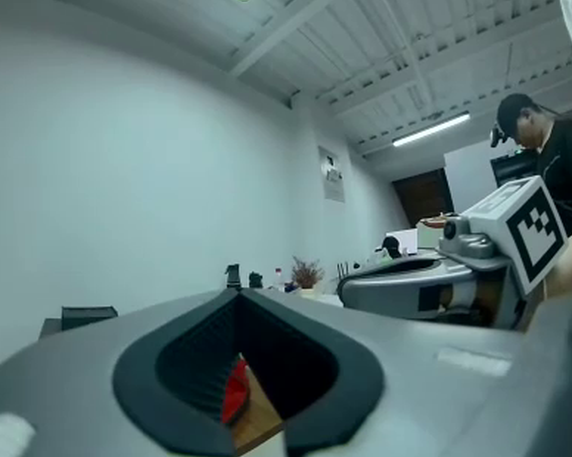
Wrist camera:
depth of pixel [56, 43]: 53 centimetres
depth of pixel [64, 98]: 64 centimetres
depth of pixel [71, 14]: 54 centimetres
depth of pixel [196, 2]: 98 centimetres
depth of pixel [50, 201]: 65 centimetres
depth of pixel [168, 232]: 113 centimetres
